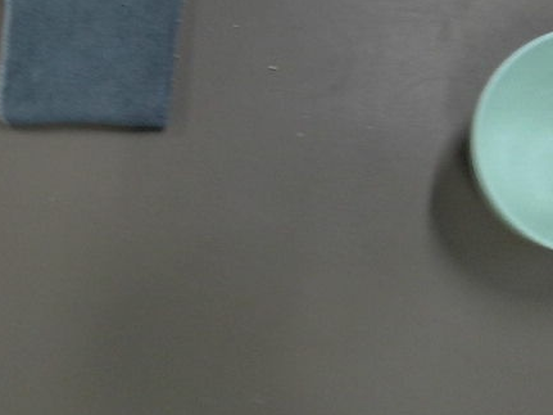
The estimated depth of the spot at (209, 386) from the camera is 38.2 centimeters.
Measured from the camera, the closer of the spot at (481, 176) and the spot at (318, 170) is the spot at (481, 176).
The spot at (166, 50) lies at roughly 41.6 centimeters from the camera.
The vector from the spot at (318, 170) to the spot at (209, 386) has a length of 16.0 centimeters.
The actual distance between the spot at (343, 275) and the spot at (481, 176) is close to 10.6 centimeters.
The spot at (85, 161) lies at roughly 40.9 centimeters from the camera.
The distance between the lens and the spot at (63, 27) is 41.9 centimeters.
The distance from the spot at (63, 27) to the spot at (166, 50) is 7.6 centimeters.
